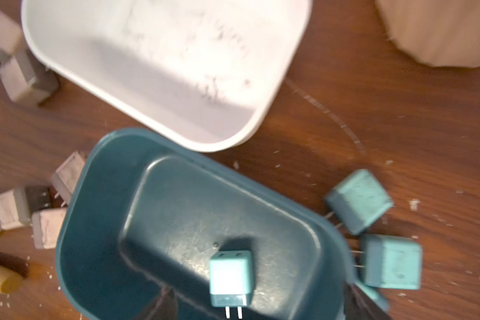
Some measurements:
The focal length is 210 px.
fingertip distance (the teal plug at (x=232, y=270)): 11.4 cm.
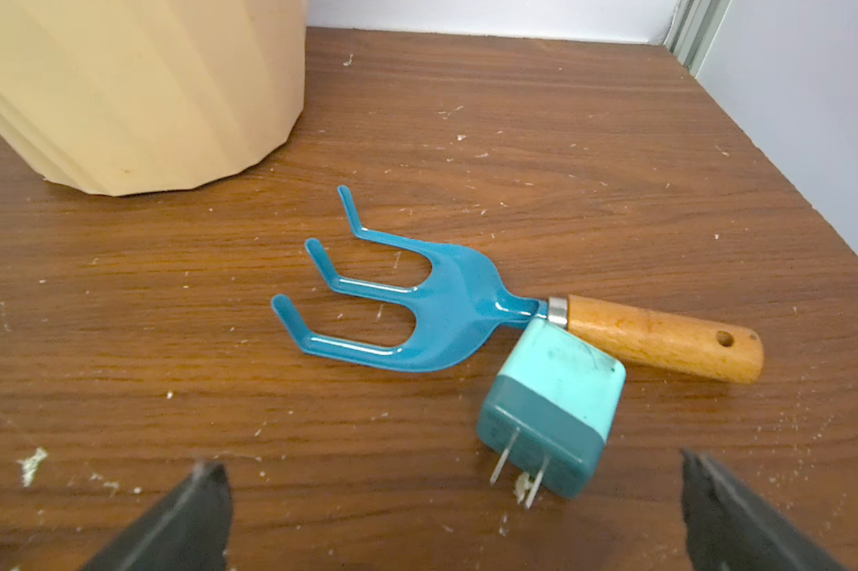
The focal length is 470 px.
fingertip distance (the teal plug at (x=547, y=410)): 7.2 cm.
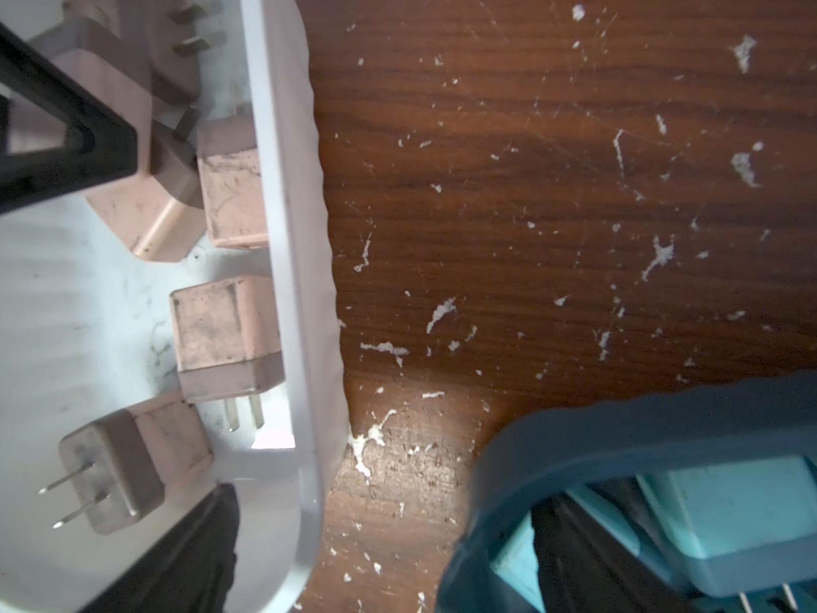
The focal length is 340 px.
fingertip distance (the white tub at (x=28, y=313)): 17.8 cm.
